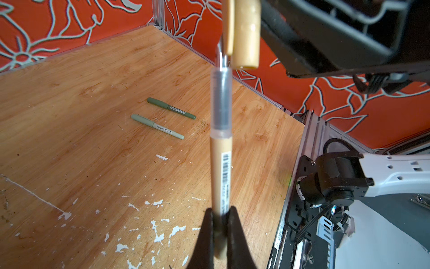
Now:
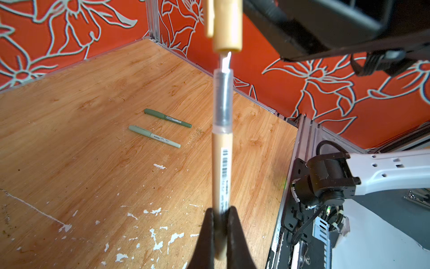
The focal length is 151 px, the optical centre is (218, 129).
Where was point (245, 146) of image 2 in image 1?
[250, 140]
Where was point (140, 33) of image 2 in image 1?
[144, 19]
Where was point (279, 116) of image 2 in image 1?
[285, 111]
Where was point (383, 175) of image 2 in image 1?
[399, 177]
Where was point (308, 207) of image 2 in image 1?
[313, 205]
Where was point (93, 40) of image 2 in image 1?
[96, 23]
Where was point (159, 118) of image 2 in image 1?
[162, 108]
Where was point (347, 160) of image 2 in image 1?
[360, 159]
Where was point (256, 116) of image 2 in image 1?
[262, 110]
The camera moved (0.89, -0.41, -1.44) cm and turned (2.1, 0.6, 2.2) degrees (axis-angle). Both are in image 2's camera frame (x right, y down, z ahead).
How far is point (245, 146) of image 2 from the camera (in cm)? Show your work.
Same point in image 1: (250, 140)
Lens distortion: small
Corrected for the turn = (250, 140) rotated by (-2.1, -0.6, -2.2) degrees = (249, 144)
Disparity in x = 249 - 245 = 4 px, too small to triangulate
Depth by eye ≈ 45.0 cm
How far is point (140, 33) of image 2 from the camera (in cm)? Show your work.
Same point in image 1: (144, 19)
Lens distortion: small, but non-square pixels can throw off triangulation
Depth by eye ≈ 65.0 cm
